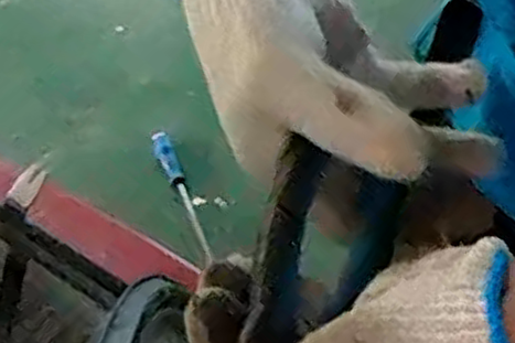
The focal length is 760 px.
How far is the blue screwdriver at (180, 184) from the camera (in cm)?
151.5
